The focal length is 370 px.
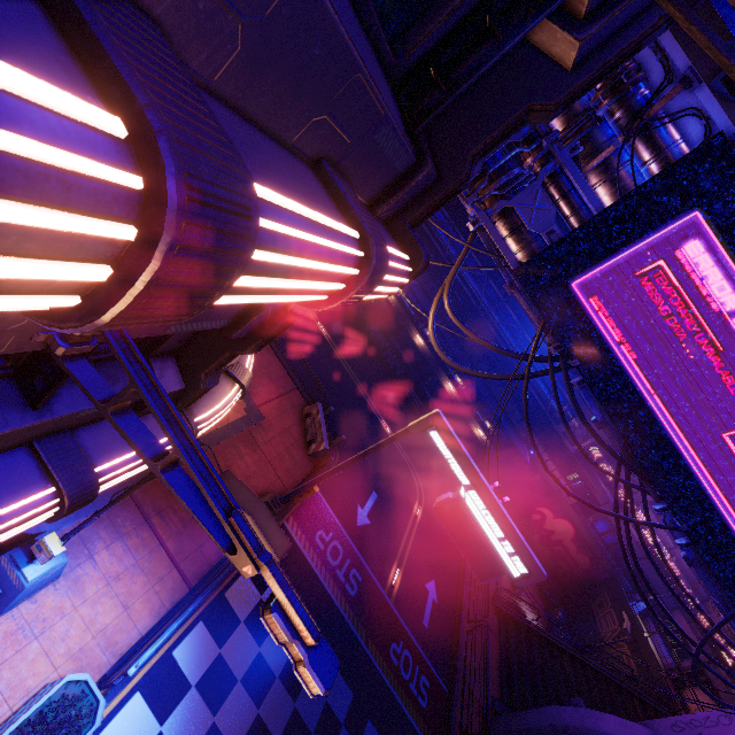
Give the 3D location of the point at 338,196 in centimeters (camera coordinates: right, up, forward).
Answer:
(-22, 125, 270)

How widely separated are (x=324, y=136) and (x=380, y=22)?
1220mm

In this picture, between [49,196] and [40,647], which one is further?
[40,647]

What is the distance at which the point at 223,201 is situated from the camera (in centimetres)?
117

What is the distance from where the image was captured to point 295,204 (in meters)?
1.82

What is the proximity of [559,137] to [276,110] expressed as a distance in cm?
1044

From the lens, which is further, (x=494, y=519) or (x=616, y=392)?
(x=494, y=519)

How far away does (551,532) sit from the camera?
32812 mm

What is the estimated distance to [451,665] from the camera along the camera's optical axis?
1692 centimetres

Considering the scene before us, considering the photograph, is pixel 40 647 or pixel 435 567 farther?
pixel 435 567

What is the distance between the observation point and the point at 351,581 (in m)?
14.6

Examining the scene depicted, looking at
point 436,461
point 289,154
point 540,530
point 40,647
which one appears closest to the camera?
point 289,154

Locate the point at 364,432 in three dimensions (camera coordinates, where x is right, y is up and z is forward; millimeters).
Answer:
(-173, -3904, 22109)

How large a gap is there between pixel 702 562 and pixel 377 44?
15.6 m

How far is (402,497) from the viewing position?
70.8 feet

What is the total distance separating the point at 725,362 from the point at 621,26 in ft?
25.0

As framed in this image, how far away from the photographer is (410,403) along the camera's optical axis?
30969 millimetres

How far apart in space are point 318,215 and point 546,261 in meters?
8.58

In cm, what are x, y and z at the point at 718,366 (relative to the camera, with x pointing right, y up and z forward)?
(760, 1, 796)

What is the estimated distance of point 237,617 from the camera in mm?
10281

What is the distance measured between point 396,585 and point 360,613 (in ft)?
10.6

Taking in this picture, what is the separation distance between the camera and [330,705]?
36.4 feet

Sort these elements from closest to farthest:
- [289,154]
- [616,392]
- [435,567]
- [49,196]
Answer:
[49,196], [289,154], [616,392], [435,567]
